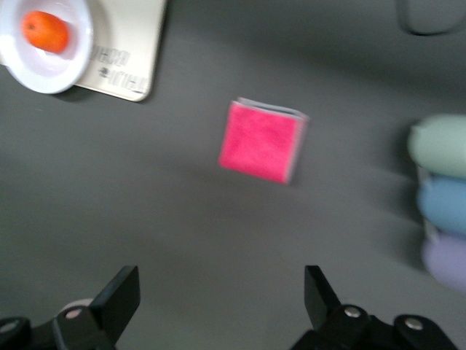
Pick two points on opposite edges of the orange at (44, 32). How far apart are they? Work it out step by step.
Real size ~ 6.5 cm
Edges: (39, 48), (50, 14)
Size in the image = sqrt((50 - 39)**2 + (48 - 14)**2) = 36 px
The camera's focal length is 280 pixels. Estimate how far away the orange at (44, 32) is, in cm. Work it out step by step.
Depth = focal length * real size / size in the image = 280 * 6.5 / 36 = 50.6 cm
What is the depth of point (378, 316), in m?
0.48
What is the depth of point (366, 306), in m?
0.48
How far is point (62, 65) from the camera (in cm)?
57.3
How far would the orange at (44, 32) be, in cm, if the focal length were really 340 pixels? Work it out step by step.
Depth = focal length * real size / size in the image = 340 * 6.5 / 36 = 61.4 cm
